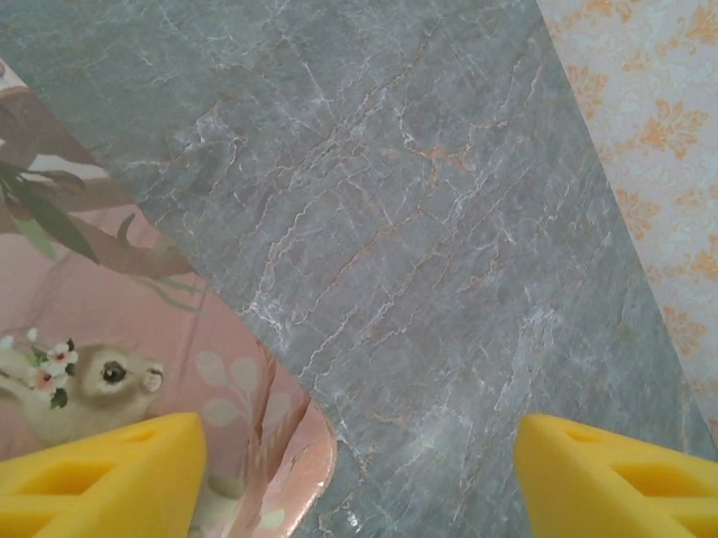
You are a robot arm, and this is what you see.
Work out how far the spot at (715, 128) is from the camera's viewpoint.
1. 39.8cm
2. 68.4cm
1.

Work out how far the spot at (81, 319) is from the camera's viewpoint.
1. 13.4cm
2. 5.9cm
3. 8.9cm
3.

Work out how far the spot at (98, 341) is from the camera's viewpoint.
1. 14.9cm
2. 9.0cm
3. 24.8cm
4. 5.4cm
2.

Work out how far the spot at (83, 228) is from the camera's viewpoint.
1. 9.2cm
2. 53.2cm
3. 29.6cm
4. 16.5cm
1.

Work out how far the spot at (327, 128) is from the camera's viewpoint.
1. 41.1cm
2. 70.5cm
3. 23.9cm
3.

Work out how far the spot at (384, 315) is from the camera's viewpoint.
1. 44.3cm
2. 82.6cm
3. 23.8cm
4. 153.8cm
3.

